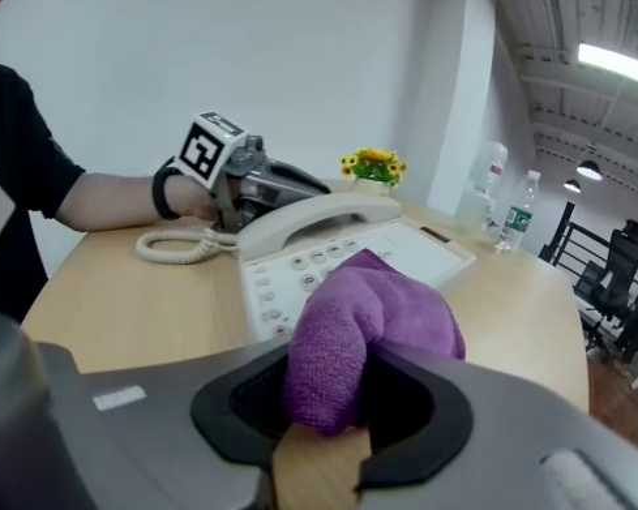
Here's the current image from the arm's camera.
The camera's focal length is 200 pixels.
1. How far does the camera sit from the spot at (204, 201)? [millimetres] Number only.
246
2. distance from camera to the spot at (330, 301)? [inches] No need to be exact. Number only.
4
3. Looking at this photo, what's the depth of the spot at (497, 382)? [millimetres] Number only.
44
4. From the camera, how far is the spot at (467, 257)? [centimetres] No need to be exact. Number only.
16
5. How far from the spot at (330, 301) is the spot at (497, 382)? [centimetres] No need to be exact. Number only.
7
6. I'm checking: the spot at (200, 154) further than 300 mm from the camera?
nope
